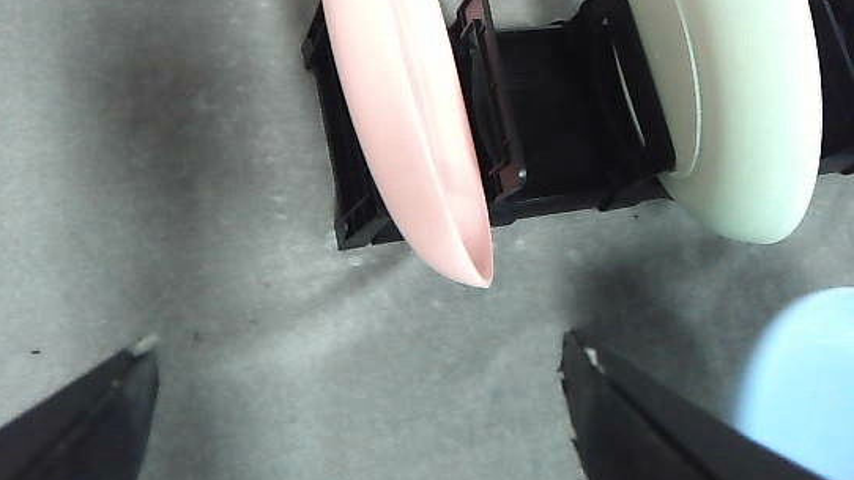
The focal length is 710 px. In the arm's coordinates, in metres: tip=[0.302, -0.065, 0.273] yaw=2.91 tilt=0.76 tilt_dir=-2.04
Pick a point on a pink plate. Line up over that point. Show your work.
Pink plate: at (383, 10)
Where the gripper would land: (255, 426)
Gap right in the image ~ 0.021 m
Gap up in the image ~ 0.120 m
Image right, in the arm's axes = (cos(yaw), sin(yaw)) = (cos(2.91), sin(2.91)) = (-0.973, 0.230)
Image up, in the arm's axes = (-sin(yaw), cos(yaw)) = (-0.230, -0.973)
Move = gap right * image right + gap up * image up = 0.021 * (-0.973, 0.230) + 0.120 * (-0.230, -0.973) = (-0.048, -0.112) m
New position = tip + move = (0.302, -0.065) + (-0.048, -0.112) = (0.254, -0.177) m
Length of the move = sqrt((-0.048)**2 + (-0.112)**2) = 0.122 m
Lined up before moving (within 0.02 m)? 0.122 >= 0.02, so no
